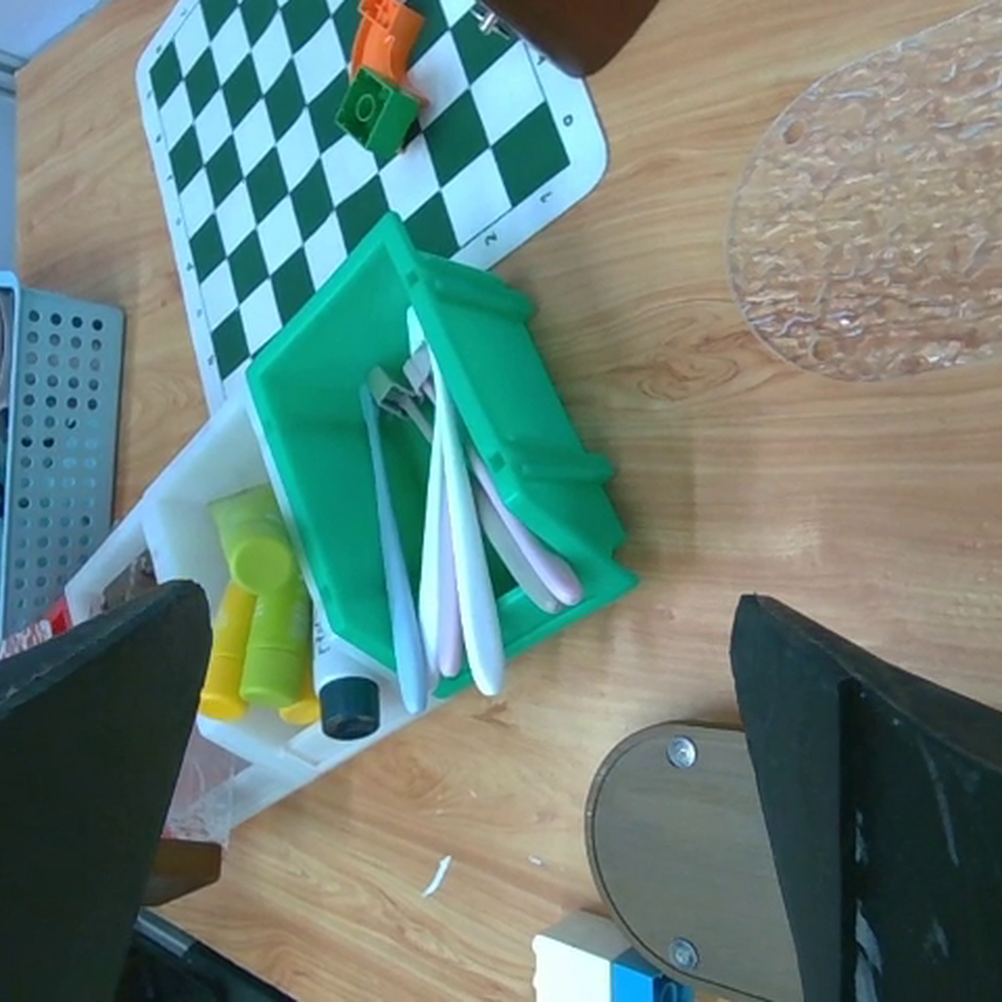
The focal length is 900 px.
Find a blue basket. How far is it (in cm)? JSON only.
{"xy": [65, 353], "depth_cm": 65.0}
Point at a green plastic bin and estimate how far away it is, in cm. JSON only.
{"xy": [343, 339], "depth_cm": 43.0}
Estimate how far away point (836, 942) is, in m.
0.101
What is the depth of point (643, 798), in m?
0.354
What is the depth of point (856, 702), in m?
0.096
